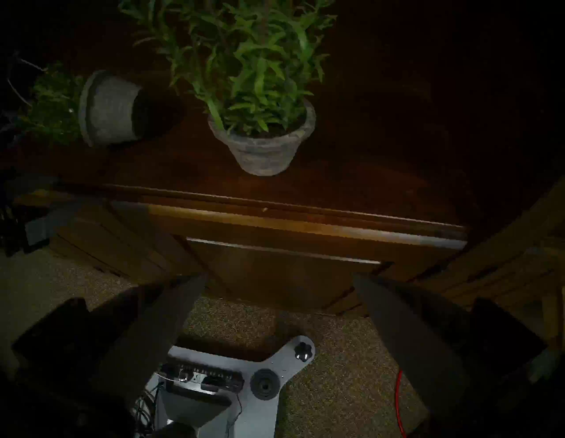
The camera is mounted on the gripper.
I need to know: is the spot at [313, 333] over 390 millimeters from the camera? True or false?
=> True
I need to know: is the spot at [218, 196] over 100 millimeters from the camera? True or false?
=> True
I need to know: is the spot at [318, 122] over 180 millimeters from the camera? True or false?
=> True
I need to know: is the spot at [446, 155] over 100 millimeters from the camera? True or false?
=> True
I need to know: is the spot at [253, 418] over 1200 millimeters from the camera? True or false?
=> False
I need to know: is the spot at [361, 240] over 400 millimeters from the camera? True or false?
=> False
